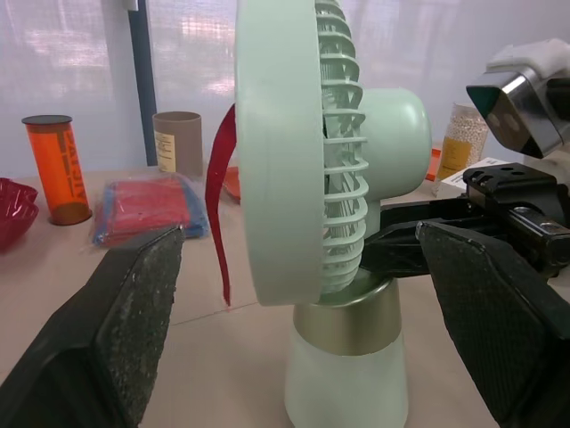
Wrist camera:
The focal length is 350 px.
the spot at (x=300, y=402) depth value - 19.9 centimeters
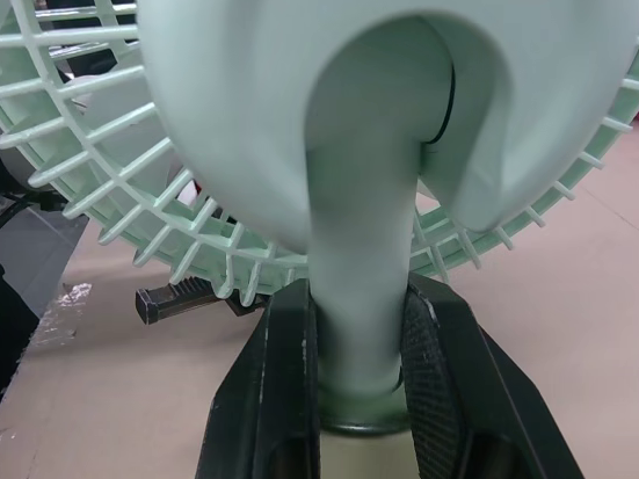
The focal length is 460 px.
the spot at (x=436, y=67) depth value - 5.7 centimeters
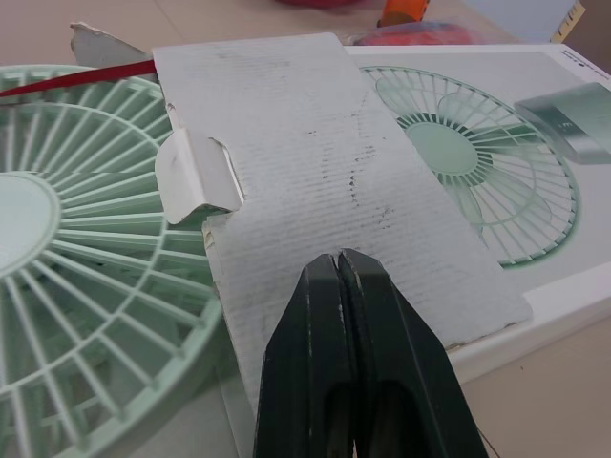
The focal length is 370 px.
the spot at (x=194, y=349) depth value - 9.8 centimeters
